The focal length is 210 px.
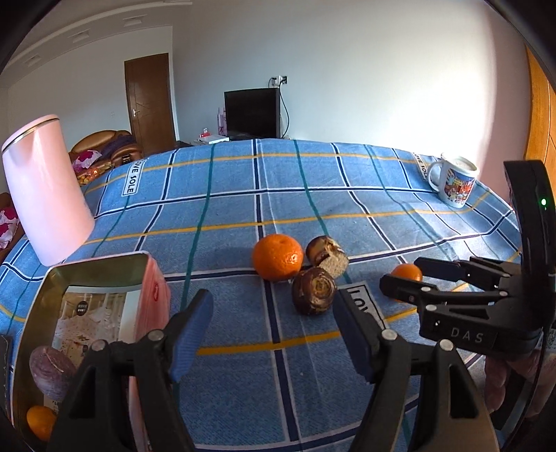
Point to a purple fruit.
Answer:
(48, 372)

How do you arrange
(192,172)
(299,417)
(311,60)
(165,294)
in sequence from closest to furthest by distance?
(299,417)
(165,294)
(192,172)
(311,60)

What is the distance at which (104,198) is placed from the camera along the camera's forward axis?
0.313m

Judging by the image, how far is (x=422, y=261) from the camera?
0.175 metres

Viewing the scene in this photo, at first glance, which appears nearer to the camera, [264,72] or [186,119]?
[264,72]

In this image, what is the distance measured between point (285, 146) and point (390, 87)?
1.037 meters

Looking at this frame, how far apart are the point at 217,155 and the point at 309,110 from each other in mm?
1312

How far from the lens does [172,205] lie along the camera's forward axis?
30.5cm

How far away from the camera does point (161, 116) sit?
129.08 inches

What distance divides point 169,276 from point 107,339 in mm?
94

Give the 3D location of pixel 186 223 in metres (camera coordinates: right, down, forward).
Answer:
(-0.115, -0.020, 0.271)

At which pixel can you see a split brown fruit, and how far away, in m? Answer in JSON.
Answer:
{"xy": [327, 251], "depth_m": 0.186}

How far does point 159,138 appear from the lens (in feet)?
11.475

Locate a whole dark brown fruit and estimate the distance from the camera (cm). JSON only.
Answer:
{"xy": [314, 290], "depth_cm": 16.1}

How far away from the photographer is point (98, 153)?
2218mm

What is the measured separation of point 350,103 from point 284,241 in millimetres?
1321

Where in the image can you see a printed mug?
(454, 181)

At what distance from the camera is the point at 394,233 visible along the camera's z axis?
25.4 centimetres

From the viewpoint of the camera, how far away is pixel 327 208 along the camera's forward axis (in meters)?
0.299

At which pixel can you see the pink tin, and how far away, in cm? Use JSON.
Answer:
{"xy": [152, 289], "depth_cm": 14.3}

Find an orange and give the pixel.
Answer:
[39,422]

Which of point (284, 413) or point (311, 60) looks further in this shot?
point (311, 60)

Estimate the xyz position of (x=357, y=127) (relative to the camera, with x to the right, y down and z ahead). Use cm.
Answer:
(53.6, -69.4, 113.2)
